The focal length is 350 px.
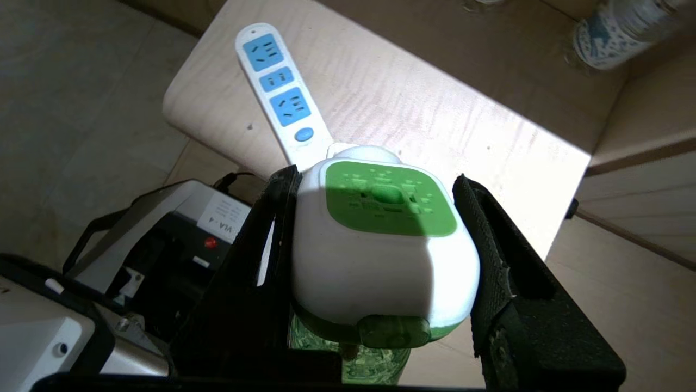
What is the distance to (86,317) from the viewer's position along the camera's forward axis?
0.322 m

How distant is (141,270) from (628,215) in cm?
140.5

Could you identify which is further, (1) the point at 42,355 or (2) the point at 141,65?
(2) the point at 141,65

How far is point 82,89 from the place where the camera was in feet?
3.954

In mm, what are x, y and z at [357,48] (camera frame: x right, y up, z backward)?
(10, 178, -419)

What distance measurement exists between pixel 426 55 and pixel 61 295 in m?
0.459

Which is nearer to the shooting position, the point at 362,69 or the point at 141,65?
the point at 362,69

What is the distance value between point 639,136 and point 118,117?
139.1 cm

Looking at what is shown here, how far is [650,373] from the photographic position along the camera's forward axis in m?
1.172

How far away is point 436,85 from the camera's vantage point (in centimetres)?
41.9

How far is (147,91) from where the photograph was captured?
120.8cm

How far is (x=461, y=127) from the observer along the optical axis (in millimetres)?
412

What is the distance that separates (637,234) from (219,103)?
4.428ft

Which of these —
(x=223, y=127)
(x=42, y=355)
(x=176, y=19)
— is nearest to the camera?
(x=42, y=355)

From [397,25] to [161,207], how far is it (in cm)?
77.6

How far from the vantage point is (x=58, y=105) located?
1196 mm

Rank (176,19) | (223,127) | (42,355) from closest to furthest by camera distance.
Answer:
(42,355), (223,127), (176,19)

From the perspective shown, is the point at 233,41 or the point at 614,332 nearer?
the point at 233,41

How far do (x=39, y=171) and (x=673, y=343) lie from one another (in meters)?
2.223

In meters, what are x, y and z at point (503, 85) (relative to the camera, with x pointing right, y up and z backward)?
(0.186, 0.135, -0.423)

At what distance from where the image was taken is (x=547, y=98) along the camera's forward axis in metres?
0.424

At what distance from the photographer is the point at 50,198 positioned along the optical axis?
115.9cm

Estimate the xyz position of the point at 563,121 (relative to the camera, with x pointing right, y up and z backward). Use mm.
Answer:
(258, 92, -421)
